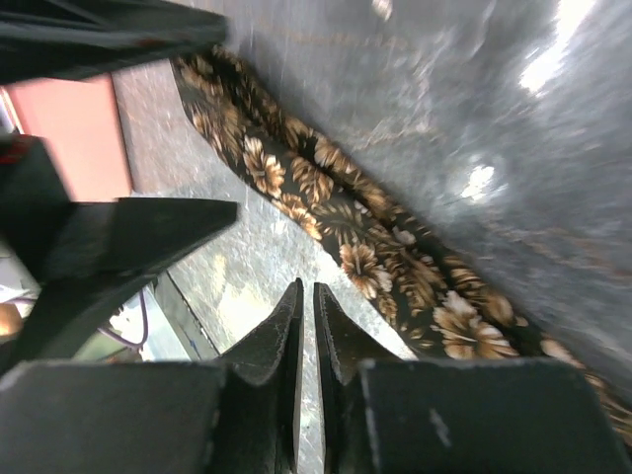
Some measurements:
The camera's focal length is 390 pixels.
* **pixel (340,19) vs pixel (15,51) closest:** Pixel (15,51).
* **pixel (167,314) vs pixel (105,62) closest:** Pixel (105,62).
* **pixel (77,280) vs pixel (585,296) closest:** Pixel (585,296).
